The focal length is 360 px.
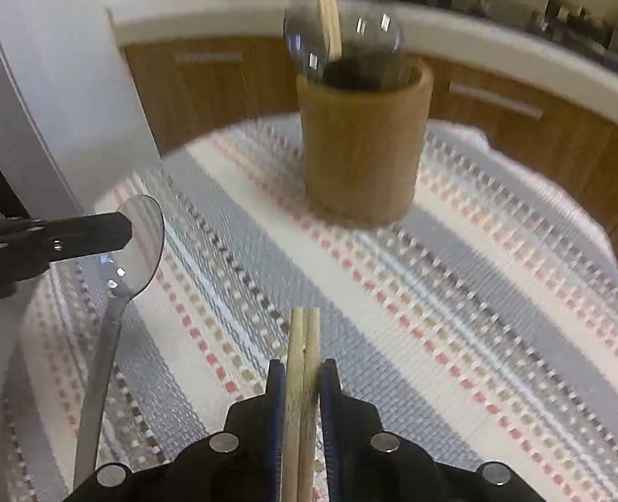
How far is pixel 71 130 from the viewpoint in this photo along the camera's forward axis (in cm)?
55.8

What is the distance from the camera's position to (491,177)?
1.124 feet

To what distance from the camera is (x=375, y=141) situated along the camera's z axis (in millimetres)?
235

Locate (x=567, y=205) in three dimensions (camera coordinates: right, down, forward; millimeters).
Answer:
(281, -57, 322)

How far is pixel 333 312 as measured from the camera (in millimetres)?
263

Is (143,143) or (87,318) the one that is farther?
(143,143)

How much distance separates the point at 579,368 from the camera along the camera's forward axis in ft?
0.713

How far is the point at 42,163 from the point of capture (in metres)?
0.547

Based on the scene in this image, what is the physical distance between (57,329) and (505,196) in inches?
17.50

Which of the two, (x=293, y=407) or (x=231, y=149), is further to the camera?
(x=231, y=149)

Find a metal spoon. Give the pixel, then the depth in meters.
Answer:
(145, 251), 0.169 meters

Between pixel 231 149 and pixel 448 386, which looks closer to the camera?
pixel 448 386

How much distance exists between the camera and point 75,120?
562mm

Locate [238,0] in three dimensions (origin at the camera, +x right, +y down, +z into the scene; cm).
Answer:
(-11.8, -43.9, 51.5)

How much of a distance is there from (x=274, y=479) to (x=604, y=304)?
33.0cm

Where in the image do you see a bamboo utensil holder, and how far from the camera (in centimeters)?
[364,137], 23.3 centimeters

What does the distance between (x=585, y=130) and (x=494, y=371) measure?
0.434m

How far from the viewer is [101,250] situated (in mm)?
158

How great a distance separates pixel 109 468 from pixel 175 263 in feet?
0.819
